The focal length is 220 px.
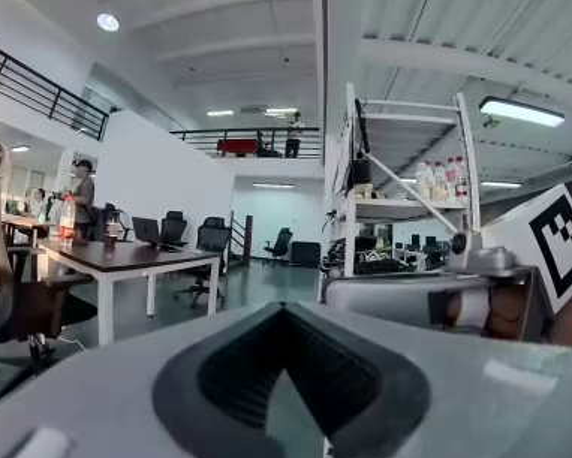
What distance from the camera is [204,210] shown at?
13.791 ft

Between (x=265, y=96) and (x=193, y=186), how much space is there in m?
5.488

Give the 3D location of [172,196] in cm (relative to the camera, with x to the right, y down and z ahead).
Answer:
(-230.0, -60.6, 427.8)

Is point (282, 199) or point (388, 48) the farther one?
point (282, 199)

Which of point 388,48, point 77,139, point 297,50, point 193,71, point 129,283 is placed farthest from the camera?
point 193,71

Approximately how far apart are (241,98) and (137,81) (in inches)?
153.19

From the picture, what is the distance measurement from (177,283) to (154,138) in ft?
10.990

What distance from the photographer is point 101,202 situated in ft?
14.673

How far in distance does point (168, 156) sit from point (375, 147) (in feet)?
14.703

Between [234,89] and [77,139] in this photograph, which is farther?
[234,89]

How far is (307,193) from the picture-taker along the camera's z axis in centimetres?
623.2

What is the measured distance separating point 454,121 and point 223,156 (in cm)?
603.4

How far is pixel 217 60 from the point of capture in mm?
5783

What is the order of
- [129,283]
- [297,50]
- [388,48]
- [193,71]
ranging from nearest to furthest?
[388,48] < [129,283] < [297,50] < [193,71]

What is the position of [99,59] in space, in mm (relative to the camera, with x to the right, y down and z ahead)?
(-5019, -4302, 3885)

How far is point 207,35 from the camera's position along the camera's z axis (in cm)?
475.4

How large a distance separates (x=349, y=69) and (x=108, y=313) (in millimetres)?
2380

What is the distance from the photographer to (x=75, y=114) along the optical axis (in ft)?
12.741

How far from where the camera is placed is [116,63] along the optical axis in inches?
174.04

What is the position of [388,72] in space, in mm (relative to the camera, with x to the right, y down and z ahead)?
(1087, -1585, 1883)

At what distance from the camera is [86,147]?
4313 millimetres

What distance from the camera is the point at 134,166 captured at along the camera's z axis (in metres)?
4.451

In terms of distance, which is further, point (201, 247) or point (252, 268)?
point (252, 268)
